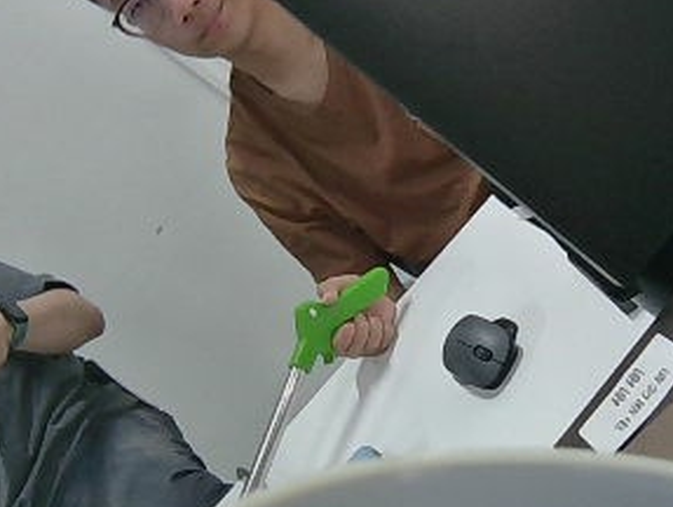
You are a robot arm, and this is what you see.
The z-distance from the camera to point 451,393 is 101.3 cm.
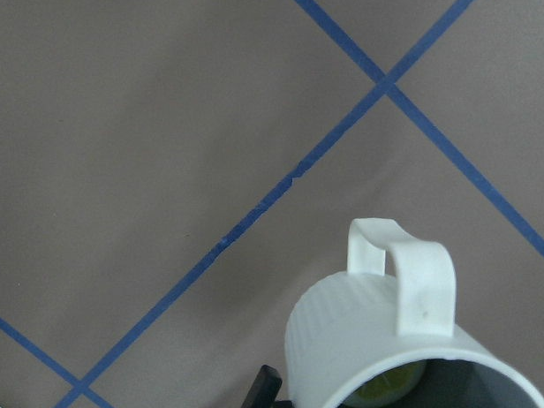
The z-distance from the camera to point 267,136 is 33.0 cm.
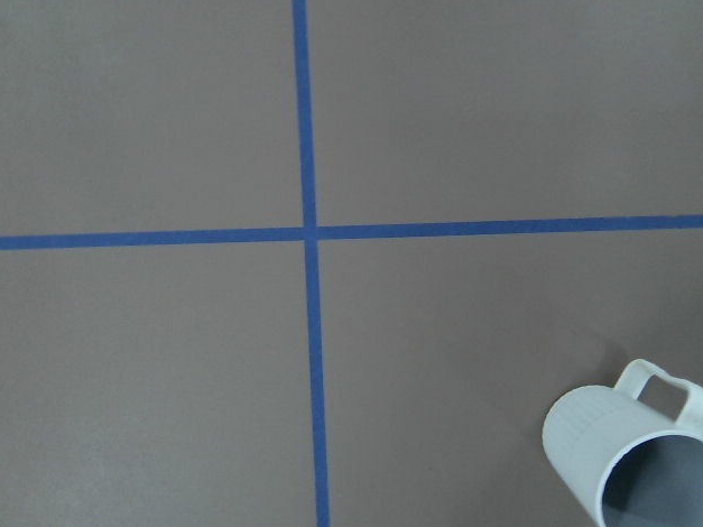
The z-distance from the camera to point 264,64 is 37.4 cm.
